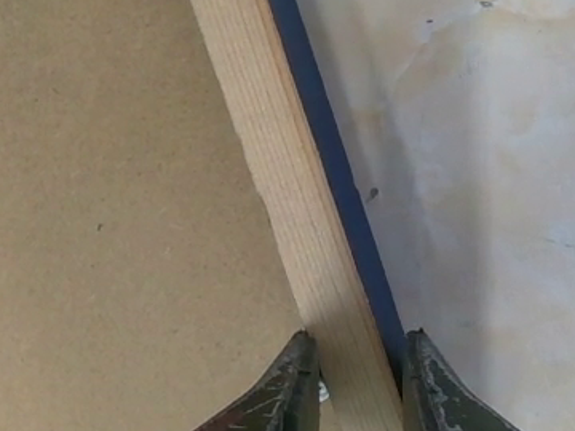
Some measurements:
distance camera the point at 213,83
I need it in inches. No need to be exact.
~6 inches
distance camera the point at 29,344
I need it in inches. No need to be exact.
~7 inches
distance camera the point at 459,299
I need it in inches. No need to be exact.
~6 inches
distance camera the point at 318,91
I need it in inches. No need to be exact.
~6 inches
